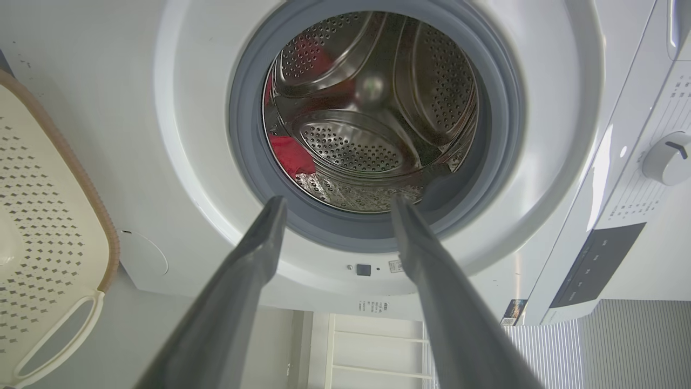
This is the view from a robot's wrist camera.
The distance between the camera and point (514, 158) comes out to 0.302 m.
The estimated depth of point (625, 109) from the camera is 0.251 m.
The depth of point (518, 192) is 0.319 m.
From the lens, point (160, 47) is about 0.279 m away.
The camera sees point (159, 177) at a depth of 0.363 m.
In this image, the depth of point (582, 132) is roughly 0.272 m.
The scene depth at point (202, 216) is 0.382 m.
